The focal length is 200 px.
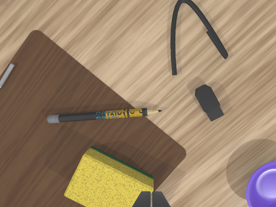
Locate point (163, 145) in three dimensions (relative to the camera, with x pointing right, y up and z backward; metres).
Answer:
(0.032, -0.052, -0.243)

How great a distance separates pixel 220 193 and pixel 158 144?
3.94 inches

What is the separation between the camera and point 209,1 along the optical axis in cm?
21.9

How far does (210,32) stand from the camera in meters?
0.218

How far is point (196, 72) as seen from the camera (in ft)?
0.754

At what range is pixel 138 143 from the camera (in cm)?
24.5

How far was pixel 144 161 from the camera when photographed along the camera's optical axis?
24.7 centimetres

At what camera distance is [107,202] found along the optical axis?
227 mm

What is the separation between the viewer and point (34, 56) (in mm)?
242

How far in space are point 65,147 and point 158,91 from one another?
0.443 ft

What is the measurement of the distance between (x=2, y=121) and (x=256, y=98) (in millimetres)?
308

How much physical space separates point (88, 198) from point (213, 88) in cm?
19.1

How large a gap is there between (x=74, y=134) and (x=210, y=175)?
17.7 cm

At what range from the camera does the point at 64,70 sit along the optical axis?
9.48 inches

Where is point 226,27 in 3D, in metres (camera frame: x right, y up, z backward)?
(0.100, 0.086, -0.221)

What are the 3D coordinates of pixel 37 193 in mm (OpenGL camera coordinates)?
(-129, -116, -264)

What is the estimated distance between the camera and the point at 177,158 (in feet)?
0.800
